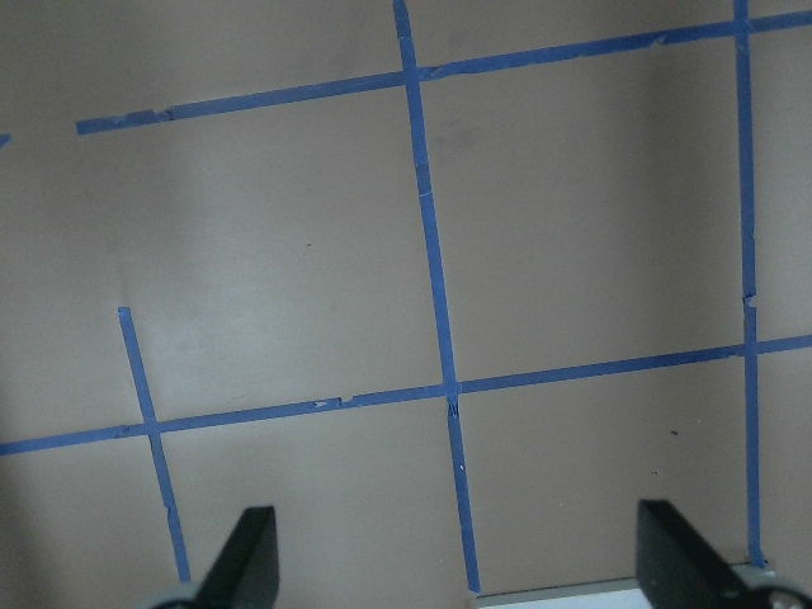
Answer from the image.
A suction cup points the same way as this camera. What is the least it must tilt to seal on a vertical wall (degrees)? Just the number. 78
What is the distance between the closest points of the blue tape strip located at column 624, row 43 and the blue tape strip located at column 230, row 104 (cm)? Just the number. 1.3
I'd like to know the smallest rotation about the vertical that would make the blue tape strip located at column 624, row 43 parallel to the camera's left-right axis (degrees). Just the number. 8
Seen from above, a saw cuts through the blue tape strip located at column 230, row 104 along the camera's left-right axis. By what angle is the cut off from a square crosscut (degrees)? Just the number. 79
